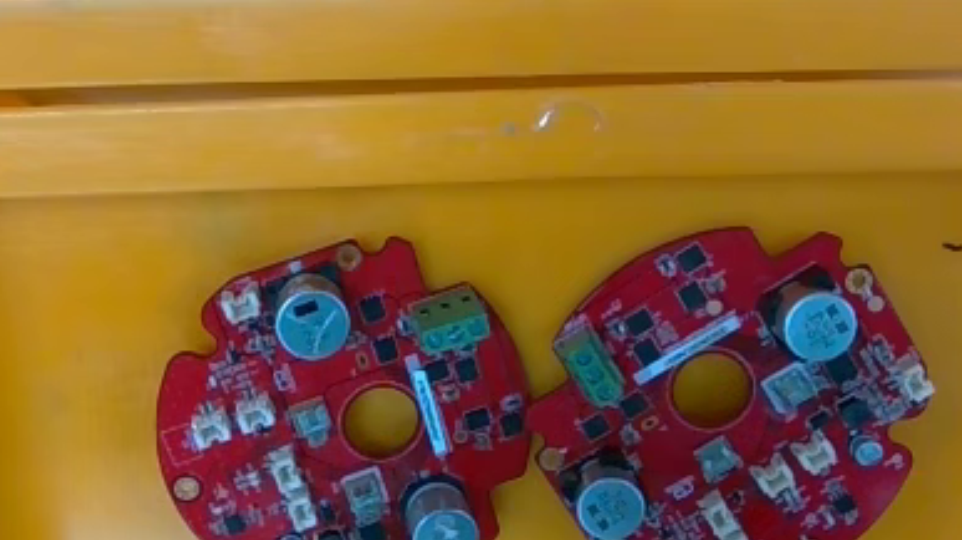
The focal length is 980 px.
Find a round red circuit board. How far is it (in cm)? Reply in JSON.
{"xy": [262, 454], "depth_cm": 23.8}
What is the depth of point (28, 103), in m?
0.159
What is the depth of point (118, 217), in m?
0.230
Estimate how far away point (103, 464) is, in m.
0.254
